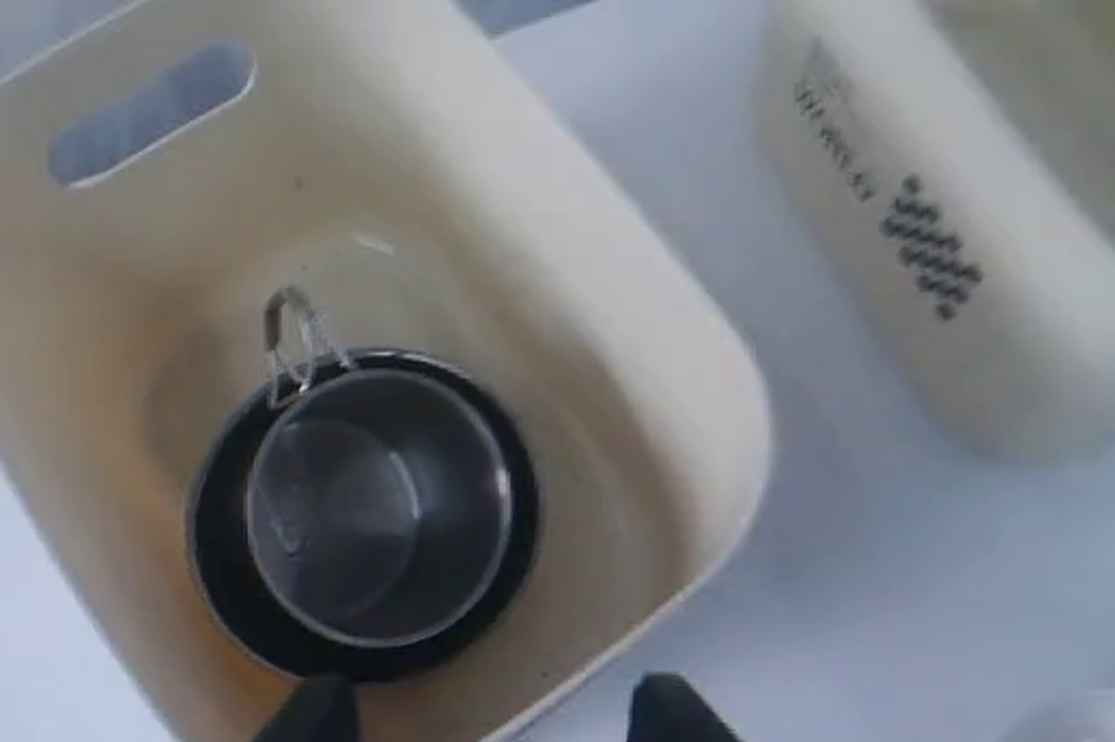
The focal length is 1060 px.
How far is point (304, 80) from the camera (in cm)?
37.9
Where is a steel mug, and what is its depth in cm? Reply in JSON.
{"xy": [377, 506], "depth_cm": 42.5}
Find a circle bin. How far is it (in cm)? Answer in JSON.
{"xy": [709, 411], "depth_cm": 31.8}
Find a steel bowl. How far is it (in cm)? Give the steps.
Position in the image: (227, 592)
Opposite edges: (284, 671), (436, 362)
Size in the image = √((436 - 284)² + (671 - 362)²) = 344 px
Real size ≈ 12.5 cm
Depth = focal length × real size / size in the image = 1060 × 12.5 / 344 = 38.5 cm
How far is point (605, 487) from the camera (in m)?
0.425
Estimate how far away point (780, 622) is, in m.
0.405
